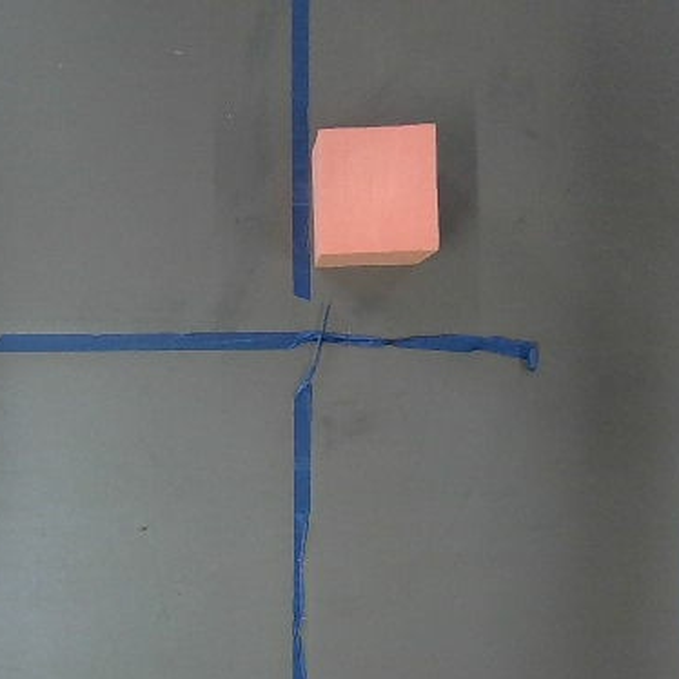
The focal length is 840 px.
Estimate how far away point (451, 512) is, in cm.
49.1
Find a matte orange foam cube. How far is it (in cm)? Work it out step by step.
Location: (376, 173)
Edge pixels: (315, 196), (436, 193)
Span in the image = √((436 - 315)² + (196 - 193)²) = 121 px
True span ≈ 6.0 cm
Distance = focal length · true span / span in the image = 840 · 6.0 / 121 = 41.7 cm
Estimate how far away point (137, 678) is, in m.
0.501
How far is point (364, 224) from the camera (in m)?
0.417
